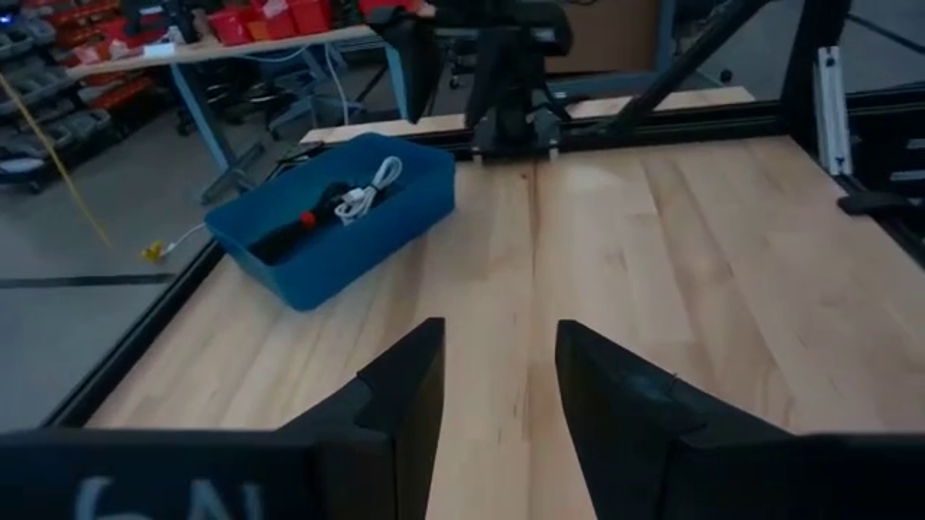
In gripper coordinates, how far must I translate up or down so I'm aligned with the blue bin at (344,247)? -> Move the gripper 0.092 m down.
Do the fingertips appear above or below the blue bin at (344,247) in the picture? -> In the picture, the fingertips are below the blue bin at (344,247).
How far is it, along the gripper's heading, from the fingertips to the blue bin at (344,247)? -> 0.362 m from the fingertips.
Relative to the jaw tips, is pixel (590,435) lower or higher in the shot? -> In the shot, pixel (590,435) appears lower than the jaw tips.
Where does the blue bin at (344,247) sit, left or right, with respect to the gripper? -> My answer: left.
